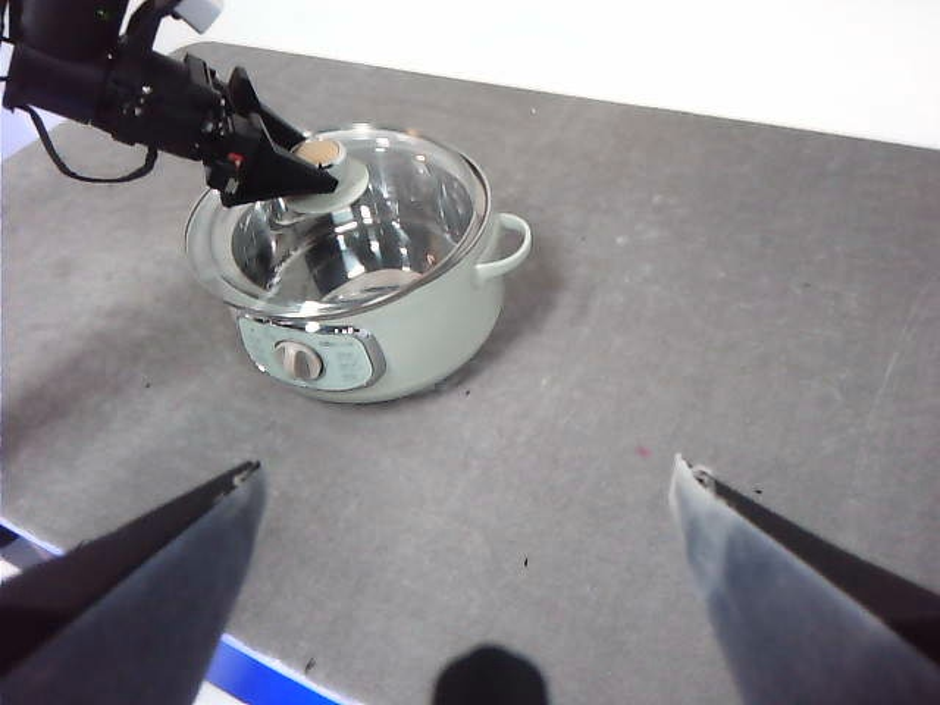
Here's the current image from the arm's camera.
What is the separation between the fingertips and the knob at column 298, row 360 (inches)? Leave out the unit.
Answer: 15.5
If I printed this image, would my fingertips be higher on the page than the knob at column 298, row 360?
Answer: no
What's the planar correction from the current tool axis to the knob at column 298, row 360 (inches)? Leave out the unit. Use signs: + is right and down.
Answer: [-5.4, 4.6]
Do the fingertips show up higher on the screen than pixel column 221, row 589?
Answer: yes
